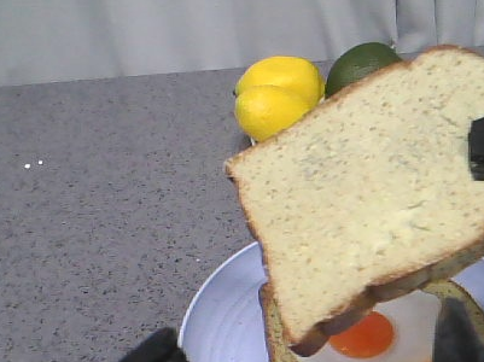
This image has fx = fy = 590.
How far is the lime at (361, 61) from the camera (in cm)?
59.8
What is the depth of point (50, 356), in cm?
38.4
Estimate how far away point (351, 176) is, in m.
0.29
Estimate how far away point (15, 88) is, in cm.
67.5
